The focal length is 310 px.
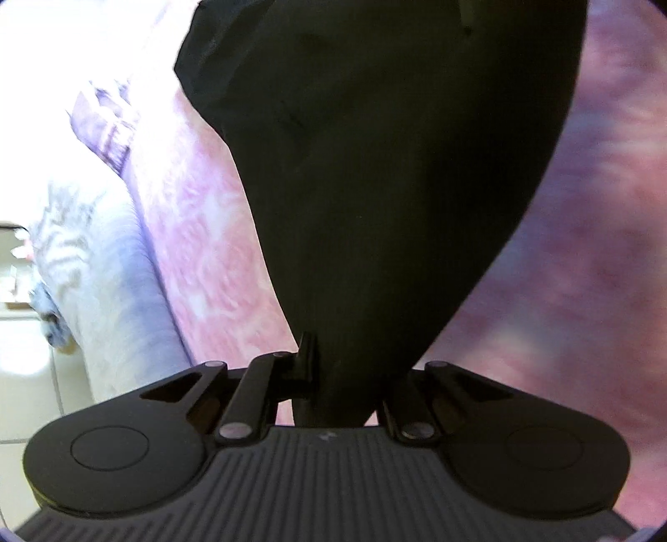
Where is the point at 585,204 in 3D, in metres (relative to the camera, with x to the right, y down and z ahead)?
(0.152, -0.040, 0.135)

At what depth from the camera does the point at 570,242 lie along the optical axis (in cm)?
14.4

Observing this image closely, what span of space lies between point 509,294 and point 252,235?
25.8 cm

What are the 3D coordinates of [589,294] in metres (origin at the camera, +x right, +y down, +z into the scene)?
(0.154, 0.013, 0.136)

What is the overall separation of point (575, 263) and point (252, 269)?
0.975ft

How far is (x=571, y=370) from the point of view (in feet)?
0.47

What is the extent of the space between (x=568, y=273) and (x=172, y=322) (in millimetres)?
518

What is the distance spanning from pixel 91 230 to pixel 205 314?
0.43m

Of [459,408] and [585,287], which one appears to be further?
[585,287]

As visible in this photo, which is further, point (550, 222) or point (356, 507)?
point (550, 222)

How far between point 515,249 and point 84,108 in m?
1.01

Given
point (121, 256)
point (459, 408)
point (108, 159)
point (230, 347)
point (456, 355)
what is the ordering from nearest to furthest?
point (459, 408)
point (456, 355)
point (230, 347)
point (121, 256)
point (108, 159)

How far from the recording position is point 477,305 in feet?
0.60

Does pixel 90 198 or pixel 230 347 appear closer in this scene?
pixel 230 347

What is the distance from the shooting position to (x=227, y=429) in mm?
62

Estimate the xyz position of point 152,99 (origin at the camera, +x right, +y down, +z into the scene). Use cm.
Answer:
(-38.8, -38.2, 52.9)

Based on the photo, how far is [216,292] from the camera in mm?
384

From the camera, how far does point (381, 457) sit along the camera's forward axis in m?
0.06

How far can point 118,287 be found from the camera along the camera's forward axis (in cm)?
47.0

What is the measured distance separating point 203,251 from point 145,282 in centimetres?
17.6

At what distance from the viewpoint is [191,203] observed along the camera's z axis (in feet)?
1.40

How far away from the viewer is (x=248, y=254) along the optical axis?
336mm

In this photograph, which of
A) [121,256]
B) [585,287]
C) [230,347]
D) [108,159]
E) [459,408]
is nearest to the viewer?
[459,408]
